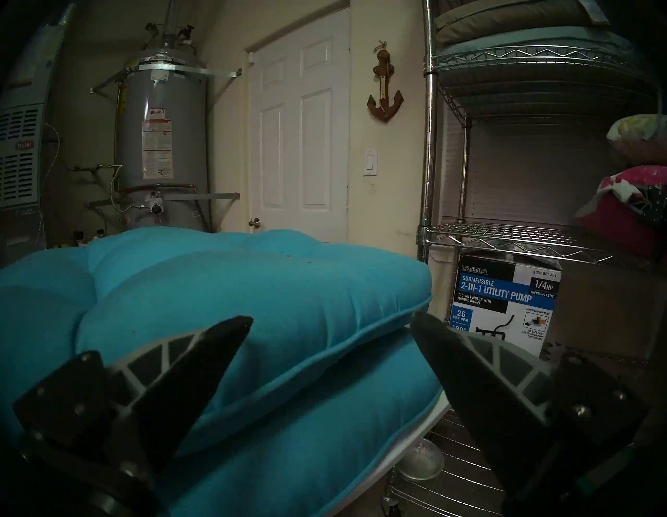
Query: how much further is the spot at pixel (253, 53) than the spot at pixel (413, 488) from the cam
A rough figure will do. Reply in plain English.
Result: Estimated 780 millimetres.
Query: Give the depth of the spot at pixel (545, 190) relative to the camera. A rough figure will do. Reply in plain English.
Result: 808 millimetres from the camera.
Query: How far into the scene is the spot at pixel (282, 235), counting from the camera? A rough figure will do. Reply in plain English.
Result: I'd say 411 millimetres.
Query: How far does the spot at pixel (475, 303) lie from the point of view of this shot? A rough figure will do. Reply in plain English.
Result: Looks like 524 millimetres.
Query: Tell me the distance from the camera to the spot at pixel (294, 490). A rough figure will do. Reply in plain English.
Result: I'd say 137 millimetres.
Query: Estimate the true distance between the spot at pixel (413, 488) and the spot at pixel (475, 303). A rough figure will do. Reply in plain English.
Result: Looks like 664 millimetres.
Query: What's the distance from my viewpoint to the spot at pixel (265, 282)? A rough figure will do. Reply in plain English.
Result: That's 161 millimetres.
